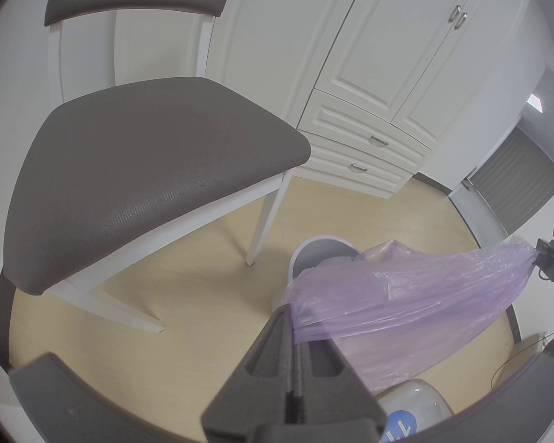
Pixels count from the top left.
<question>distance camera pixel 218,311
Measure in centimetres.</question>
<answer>46.2</answer>
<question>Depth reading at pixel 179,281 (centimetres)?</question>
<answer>47.6</answer>
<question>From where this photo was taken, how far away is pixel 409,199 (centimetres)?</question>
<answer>123.0</answer>
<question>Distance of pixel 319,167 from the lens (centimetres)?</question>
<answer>87.9</answer>
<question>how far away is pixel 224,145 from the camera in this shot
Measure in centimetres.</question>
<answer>18.6</answer>
